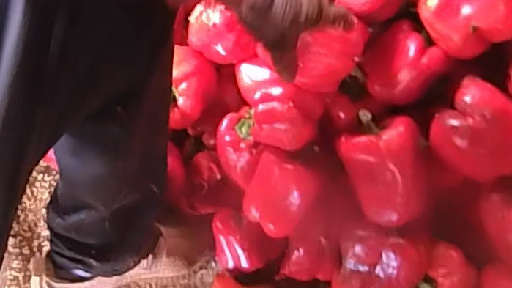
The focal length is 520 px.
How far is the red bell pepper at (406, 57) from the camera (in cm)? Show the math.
Endpoints: (369, 95), (427, 37)
Actual size ≈ 9.5 cm
Size in pixels = sqrt((427 - 369)^2 + (95 - 37)^2) = 82 px
Distance from the camera = focal length * actual size / size in pixels = 520 * 9.5 / 82 = 60.2 cm
